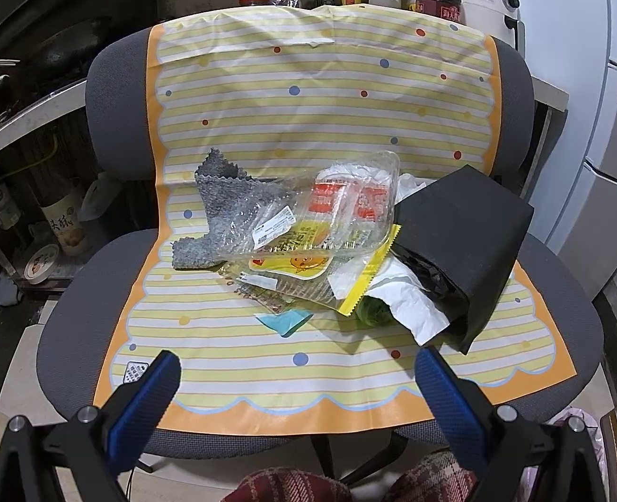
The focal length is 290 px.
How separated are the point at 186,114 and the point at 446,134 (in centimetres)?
40.4

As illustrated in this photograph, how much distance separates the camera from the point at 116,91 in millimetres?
348

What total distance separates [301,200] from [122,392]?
14.06 inches

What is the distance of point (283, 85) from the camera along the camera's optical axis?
36.5 cm

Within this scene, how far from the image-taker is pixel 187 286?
353 millimetres

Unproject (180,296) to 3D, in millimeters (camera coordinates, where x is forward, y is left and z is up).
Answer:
(339, 162, -56)

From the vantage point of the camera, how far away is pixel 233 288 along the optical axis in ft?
1.140

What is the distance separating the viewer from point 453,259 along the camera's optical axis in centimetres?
23.7

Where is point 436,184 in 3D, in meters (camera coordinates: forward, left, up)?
(0.308, -0.146, 0.078)

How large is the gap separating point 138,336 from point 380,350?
27.4 cm

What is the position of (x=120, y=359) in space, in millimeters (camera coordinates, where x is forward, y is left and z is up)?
(264, 213, -119)

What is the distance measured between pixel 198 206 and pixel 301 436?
37.1cm

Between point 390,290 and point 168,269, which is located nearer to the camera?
point 390,290

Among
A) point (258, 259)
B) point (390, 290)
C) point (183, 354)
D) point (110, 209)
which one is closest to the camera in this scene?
point (390, 290)

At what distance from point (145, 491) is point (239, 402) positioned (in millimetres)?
594

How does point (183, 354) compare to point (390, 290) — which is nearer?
point (390, 290)

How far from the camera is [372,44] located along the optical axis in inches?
13.13

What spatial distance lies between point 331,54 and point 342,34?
0.037 m

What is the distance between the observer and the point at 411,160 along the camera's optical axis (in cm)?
42.3

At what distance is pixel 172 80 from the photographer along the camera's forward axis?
0.357m

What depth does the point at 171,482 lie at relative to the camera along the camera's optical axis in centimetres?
47.4

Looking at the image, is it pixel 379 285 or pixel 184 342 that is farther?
pixel 184 342

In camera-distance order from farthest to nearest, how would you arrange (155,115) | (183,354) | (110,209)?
(110,209), (155,115), (183,354)
